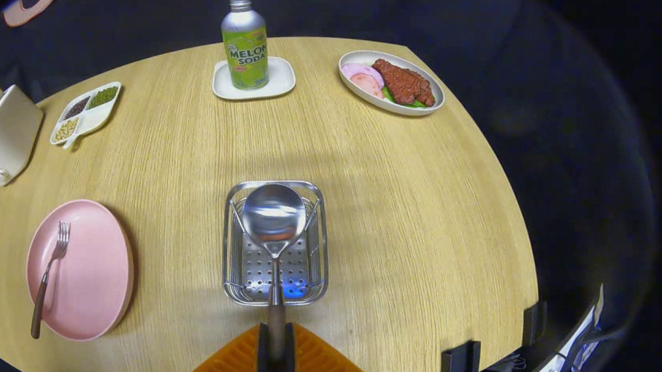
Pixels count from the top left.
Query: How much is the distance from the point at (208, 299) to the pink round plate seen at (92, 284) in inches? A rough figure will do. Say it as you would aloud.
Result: six inches
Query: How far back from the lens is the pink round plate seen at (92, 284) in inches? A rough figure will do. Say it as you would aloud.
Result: seven inches
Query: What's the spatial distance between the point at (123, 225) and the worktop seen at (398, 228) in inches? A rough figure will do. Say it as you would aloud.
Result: thirteen inches
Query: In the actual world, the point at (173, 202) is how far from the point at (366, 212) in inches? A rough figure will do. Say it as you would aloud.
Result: nine inches
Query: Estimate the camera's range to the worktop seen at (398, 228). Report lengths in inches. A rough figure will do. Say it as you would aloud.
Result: twelve inches
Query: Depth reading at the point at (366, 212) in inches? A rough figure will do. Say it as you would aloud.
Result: twelve inches
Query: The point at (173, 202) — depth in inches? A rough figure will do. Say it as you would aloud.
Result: eleven inches
